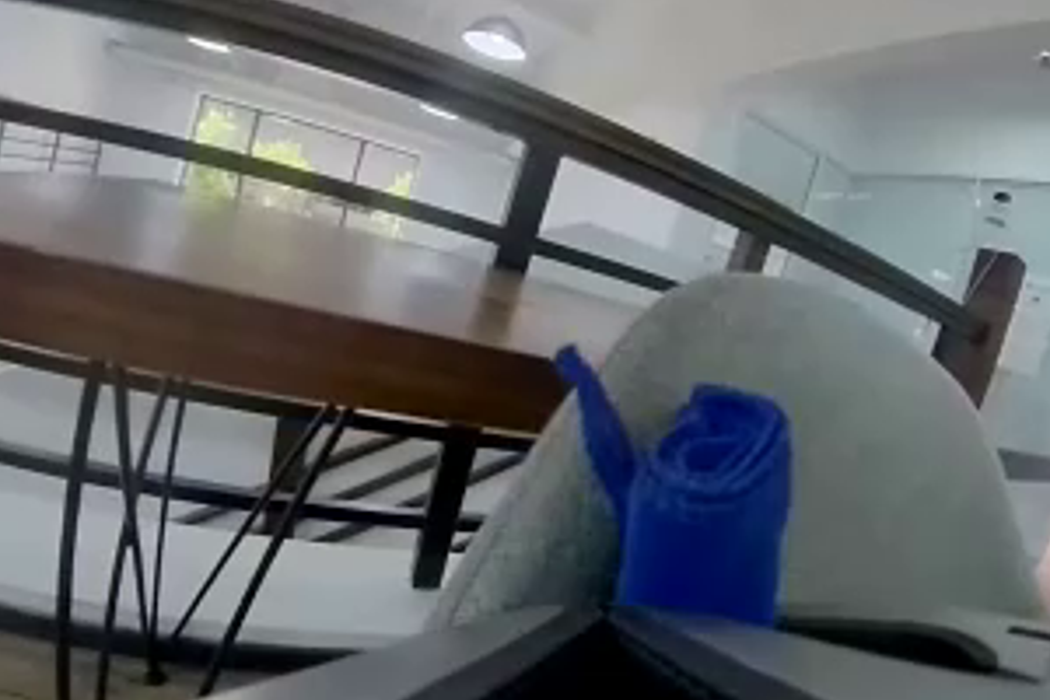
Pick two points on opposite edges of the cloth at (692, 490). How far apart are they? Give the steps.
True span ~ 5.1 cm
Edge pixels: (595, 478), (790, 503)
Span in the image = sqrt((790 - 595)**2 + (503 - 478)**2) = 197 px
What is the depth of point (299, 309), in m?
0.145
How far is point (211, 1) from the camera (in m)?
0.563
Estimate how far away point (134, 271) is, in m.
0.122
